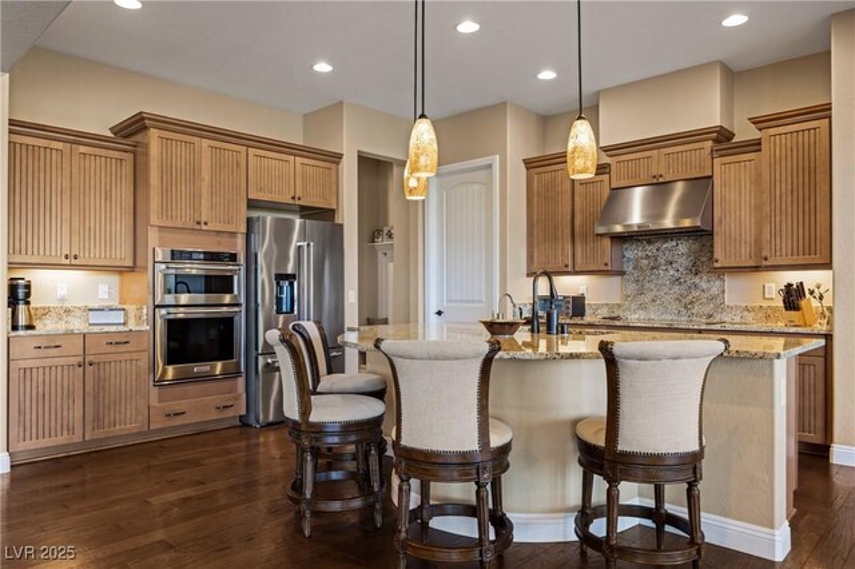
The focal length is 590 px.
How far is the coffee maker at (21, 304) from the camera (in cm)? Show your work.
Opposite edges: (17, 277), (22, 331)
Physical span ≈ 38.4 cm
Span in pixels = √((22 − 17)² + (331 − 277)²) = 54 px
Distance = focal length × physical span ÷ span in pixels = 590 × 38.4 ÷ 54 = 419.6 cm
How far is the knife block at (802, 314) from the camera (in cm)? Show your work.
Opposite edges: (784, 312), (816, 312)
Physical span ≈ 23.7 cm
Span in pixels = 816 − 784 = 32 px
Distance = focal length × physical span ÷ span in pixels = 590 × 23.7 ÷ 32 = 437.0 cm
